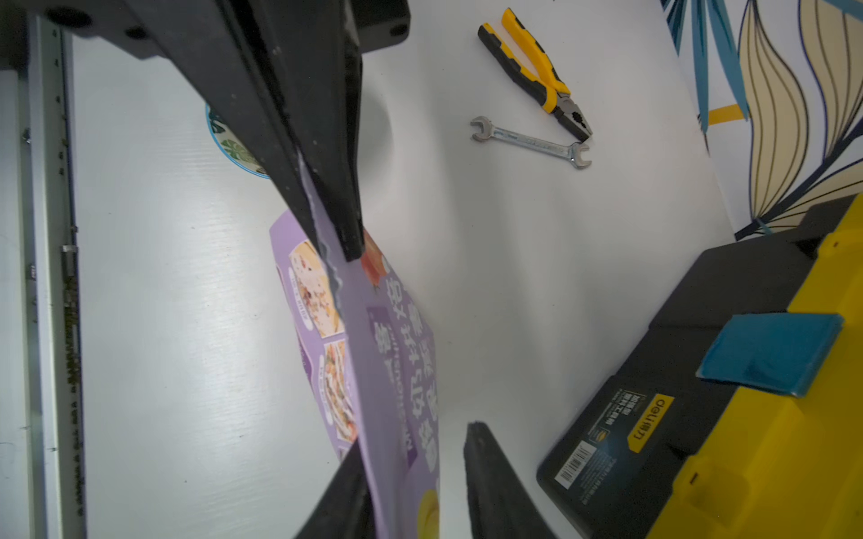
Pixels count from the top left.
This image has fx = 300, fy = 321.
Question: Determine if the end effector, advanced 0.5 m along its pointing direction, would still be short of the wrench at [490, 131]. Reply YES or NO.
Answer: NO

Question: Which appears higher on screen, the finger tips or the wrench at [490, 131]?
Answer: the wrench at [490, 131]

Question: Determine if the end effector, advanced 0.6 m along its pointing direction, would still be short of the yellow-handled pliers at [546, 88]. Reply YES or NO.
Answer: NO

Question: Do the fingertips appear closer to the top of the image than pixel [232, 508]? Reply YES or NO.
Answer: YES

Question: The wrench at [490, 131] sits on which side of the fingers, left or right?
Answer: right

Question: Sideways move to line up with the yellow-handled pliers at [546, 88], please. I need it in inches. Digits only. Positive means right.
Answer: +5.5

